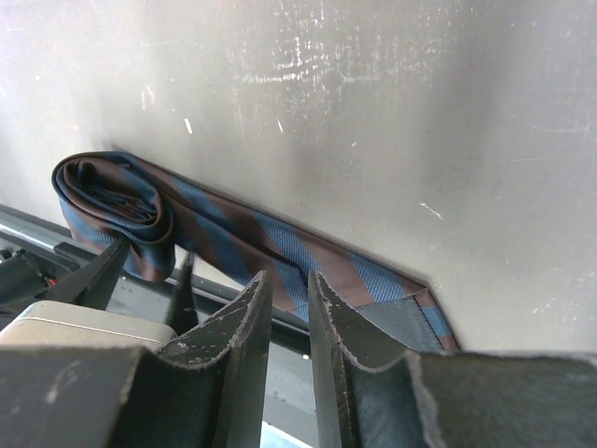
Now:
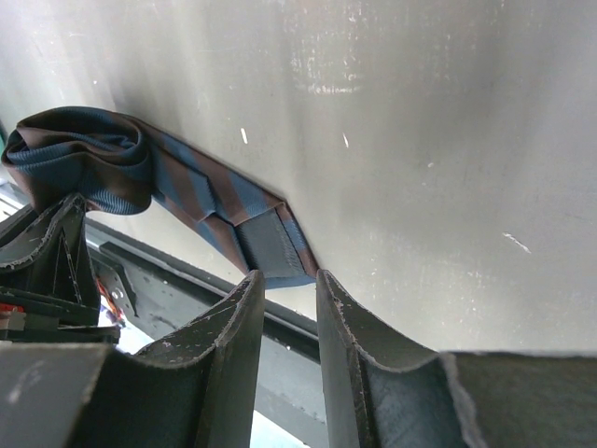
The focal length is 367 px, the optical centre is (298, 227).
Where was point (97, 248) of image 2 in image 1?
[51, 249]
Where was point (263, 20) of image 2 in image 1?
[197, 14]
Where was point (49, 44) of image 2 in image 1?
out of view
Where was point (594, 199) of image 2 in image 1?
[486, 167]
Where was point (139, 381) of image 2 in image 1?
on the gripper
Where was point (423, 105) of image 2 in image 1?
[343, 90]
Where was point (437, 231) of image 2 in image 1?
[366, 206]
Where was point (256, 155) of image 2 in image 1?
[201, 144]
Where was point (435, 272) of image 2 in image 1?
[367, 243]
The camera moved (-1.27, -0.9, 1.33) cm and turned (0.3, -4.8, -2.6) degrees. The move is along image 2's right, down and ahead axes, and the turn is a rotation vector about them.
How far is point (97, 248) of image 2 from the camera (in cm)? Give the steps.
Same point in image 1: (51, 249)
Lens distortion: small
With the camera's turn undone = (51, 249) rotated by (-0.3, 4.8, 2.6) degrees = (93, 240)
Shift in y = 240 - 248 = -8 px, too small to triangulate
Estimated depth ≈ 41.9 cm
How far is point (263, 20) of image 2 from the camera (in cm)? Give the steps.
Same point in image 1: (197, 14)
Lens distortion: small
With the camera's turn undone = (197, 14) rotated by (-0.3, 4.8, 2.6) degrees = (239, 17)
Shift in x = 239 - 263 = -24 px
Pixels from centre = 239 - 298 = -59 px
Depth = (focal length * move right - pixels from centre * move ahead) / shift = (367 * (-1.27) - (-59) * 1.33) / (-24) = (-466.09 - (-78.47)) / (-24) = -387.62 / (-24) = 16.2 cm
